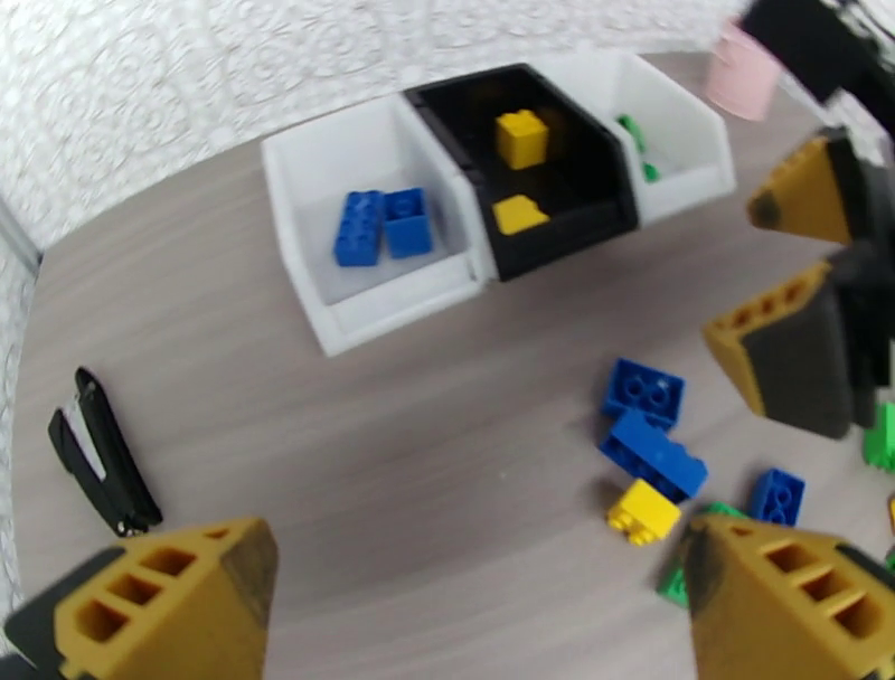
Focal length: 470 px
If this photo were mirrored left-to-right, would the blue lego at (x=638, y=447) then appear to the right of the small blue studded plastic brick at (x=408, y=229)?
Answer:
no
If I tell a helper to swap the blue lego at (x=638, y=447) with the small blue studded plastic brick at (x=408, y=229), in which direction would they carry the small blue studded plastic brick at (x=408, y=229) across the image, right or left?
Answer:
right
